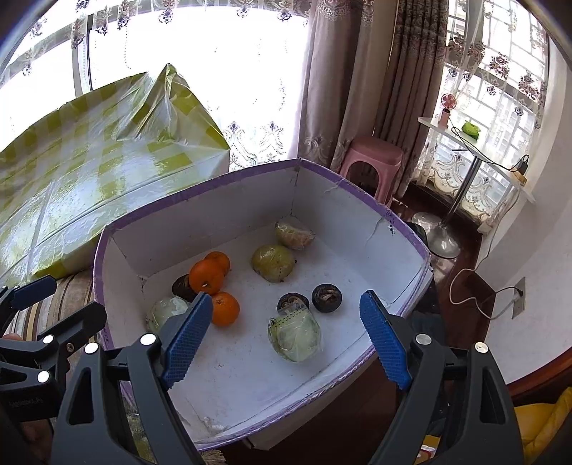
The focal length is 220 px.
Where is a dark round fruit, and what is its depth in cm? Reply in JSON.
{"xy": [326, 296], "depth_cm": 26.8}
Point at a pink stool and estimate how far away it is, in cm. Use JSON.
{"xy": [380, 154], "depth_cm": 98.6}
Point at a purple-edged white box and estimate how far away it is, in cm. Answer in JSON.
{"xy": [239, 388], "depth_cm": 19.9}
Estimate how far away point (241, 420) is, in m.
0.172
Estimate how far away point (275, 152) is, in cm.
117.1
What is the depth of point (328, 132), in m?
1.004
